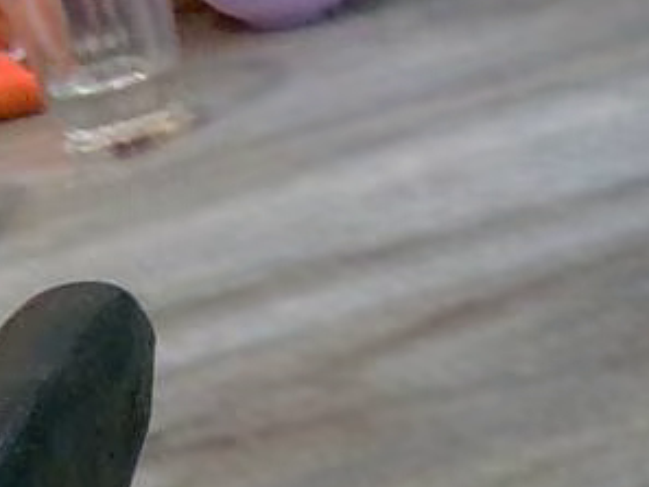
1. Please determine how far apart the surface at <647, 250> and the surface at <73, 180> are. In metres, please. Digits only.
0.232
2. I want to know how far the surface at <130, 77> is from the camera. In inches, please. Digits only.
15.2
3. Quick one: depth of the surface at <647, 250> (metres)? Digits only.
0.237
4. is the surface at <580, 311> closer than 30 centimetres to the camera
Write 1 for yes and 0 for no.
1
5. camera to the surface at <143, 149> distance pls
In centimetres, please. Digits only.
38.9
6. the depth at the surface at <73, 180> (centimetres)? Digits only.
37.0
